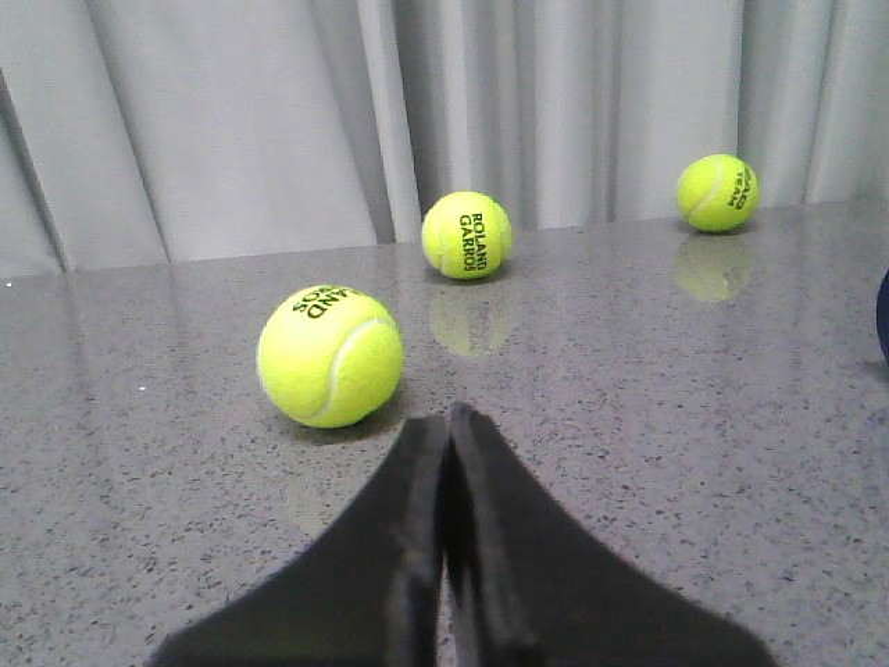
estimated width of the tennis ball located at (328, 350) (inches) ... 2.6
the tennis ball located at (328, 350) z distance from camera (inches) ... 11.8
